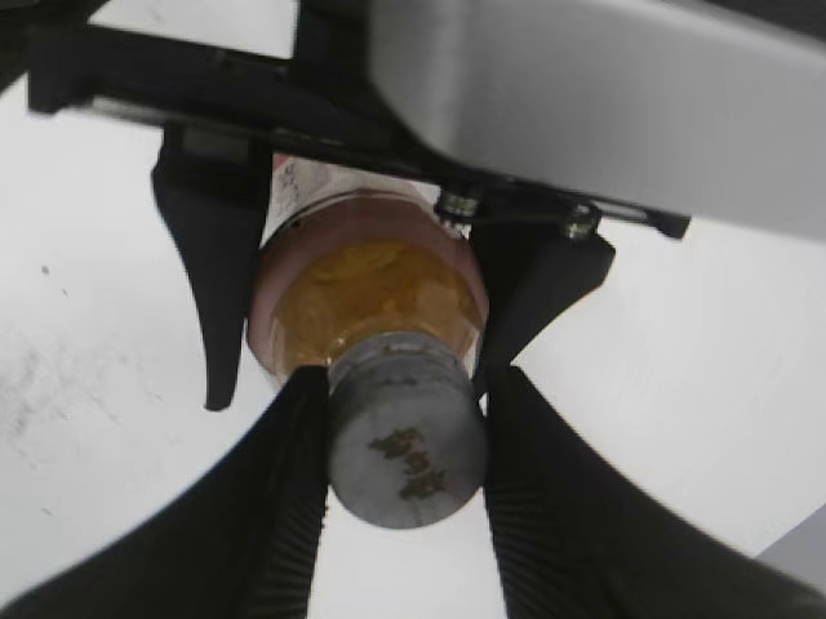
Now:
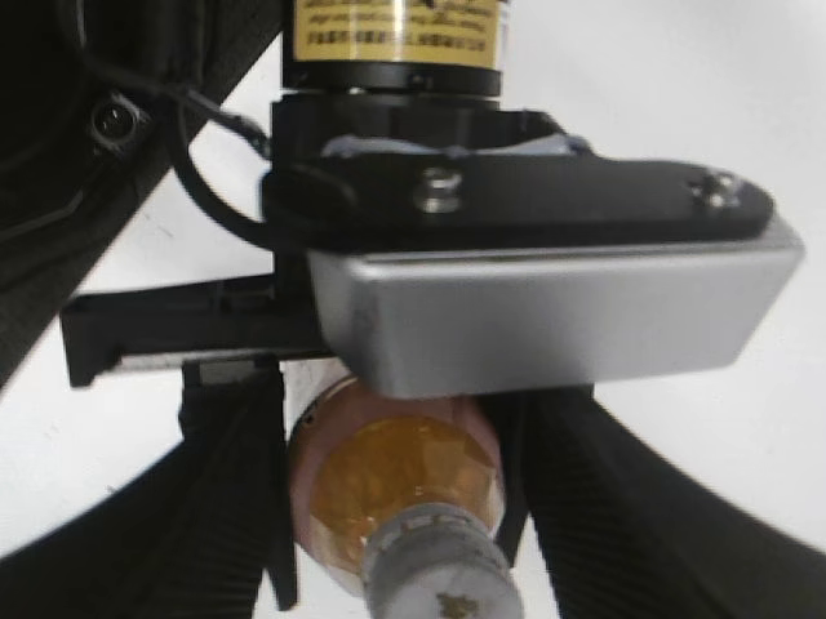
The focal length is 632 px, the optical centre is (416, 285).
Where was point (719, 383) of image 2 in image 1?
[685, 314]
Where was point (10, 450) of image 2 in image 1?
out of view
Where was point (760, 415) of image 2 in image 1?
[713, 353]
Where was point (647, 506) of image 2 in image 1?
on the gripper
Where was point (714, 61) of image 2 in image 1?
out of view
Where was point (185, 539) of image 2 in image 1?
on the gripper
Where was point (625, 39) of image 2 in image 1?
out of view
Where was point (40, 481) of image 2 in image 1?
out of view
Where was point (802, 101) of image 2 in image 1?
out of view
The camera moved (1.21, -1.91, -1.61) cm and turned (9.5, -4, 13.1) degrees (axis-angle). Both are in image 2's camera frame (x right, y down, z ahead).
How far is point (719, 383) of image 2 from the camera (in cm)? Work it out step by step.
In image 1: (685, 314)
Lens distortion: small
Corrected for the turn = (685, 314) rotated by (-9.5, 4, -13.1) degrees = (754, 352)
Disparity in x = 754 - 719 = 35 px
Pixels from centre = 754 - 416 = 338 px
Depth = (focal length × move right - pixels from centre × move ahead) / disparity = (632 × 1.21 - 338 × (-1.61)) / 35 = (764.72 - (-544.18)) / 35 = 1308.9 / 35 = 37.4 cm
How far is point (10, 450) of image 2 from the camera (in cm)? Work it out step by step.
In image 1: out of view, so can't triangulate
Estimated depth ≈ 29.8 cm
